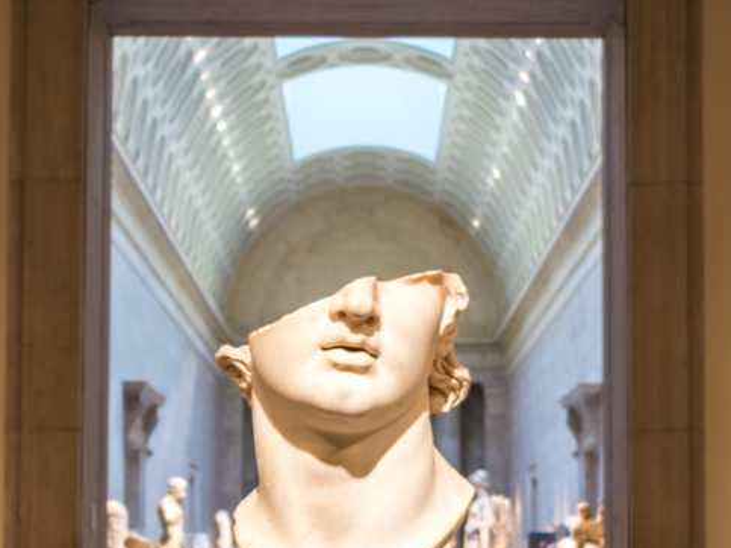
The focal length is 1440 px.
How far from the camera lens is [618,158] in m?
8.13

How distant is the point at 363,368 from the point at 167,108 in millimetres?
14260

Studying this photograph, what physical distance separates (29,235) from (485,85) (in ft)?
46.6

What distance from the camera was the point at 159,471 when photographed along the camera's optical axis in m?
24.9

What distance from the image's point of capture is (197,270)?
2743 cm

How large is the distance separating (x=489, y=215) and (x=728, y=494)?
19542 mm

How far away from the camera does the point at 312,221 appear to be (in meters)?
28.5

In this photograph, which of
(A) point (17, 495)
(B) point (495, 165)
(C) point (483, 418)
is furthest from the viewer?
(C) point (483, 418)

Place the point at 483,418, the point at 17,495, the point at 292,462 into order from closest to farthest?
the point at 292,462 → the point at 17,495 → the point at 483,418

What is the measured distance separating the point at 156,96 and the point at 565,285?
8.89 metres

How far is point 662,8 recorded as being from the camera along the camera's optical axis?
779 cm

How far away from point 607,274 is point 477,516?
1543 centimetres

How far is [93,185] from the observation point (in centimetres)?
801

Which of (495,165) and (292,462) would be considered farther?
(495,165)

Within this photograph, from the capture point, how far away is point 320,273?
96.9ft

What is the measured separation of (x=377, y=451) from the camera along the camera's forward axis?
17.6ft

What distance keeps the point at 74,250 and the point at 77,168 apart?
45cm

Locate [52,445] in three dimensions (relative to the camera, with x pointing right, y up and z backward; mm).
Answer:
(-1624, -890, -7456)

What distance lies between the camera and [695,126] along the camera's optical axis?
774cm

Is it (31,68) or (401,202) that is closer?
(31,68)

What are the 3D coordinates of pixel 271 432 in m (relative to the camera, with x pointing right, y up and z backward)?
(-0.35, -0.60, -5.43)

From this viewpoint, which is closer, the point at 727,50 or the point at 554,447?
the point at 727,50

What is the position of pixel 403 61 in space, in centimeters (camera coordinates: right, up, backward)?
(55, 311, -2109)
